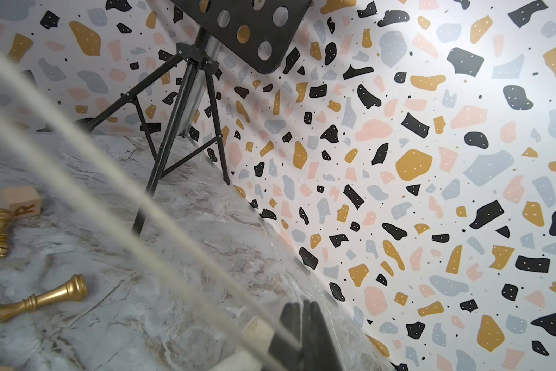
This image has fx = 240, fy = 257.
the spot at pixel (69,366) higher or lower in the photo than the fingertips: Lower.
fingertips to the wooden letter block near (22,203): 17in.
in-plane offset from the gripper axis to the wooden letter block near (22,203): Left: 15in, down: 3in.
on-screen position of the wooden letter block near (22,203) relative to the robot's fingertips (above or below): Above.
